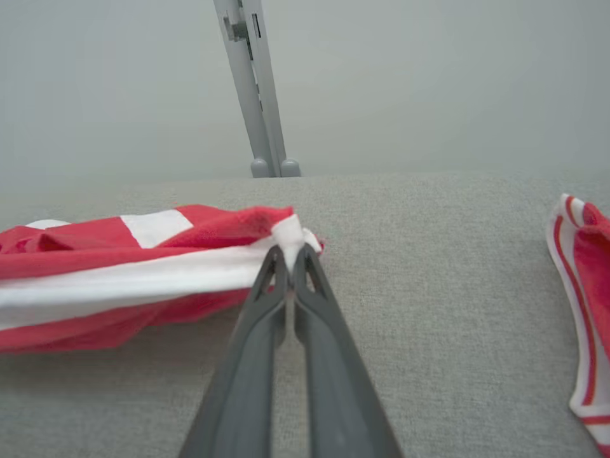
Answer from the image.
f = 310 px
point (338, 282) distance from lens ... 22 cm
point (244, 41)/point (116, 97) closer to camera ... Point (244, 41)
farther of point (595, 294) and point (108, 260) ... Point (595, 294)
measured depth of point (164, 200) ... 35 cm
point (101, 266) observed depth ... 13 cm
